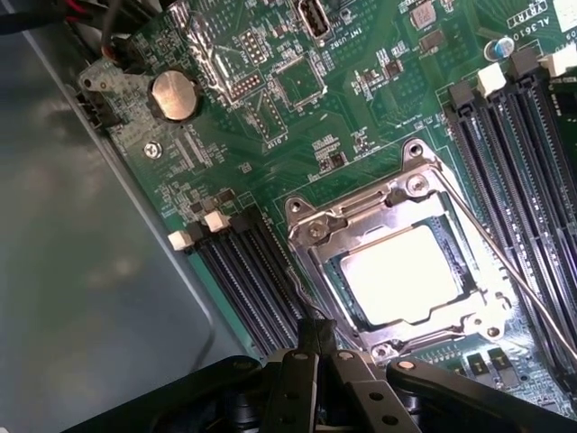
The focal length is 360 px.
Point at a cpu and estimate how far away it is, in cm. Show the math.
Location: (410, 276)
Opposite edges: (356, 300), (447, 261)
Span in pixels = sqrt((447 - 356)**2 + (300 - 261)**2) = 99 px
Physical span ~ 4.3 cm
Distance = focal length * physical span / span in pixels = 360 * 4.3 / 99 = 15.6 cm
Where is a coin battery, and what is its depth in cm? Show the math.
Location: (173, 95)
Opposite edges: (162, 72), (189, 117)
Span in pixels = sqrt((189 - 162)**2 + (117 - 72)**2) = 52 px
Physical span ~ 2.1 cm
Distance = focal length * physical span / span in pixels = 360 * 2.1 / 52 = 14.5 cm
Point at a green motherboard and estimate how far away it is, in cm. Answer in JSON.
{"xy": [271, 145], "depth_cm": 15.5}
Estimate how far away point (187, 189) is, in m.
0.168
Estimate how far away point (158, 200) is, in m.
0.173
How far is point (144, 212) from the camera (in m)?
0.169
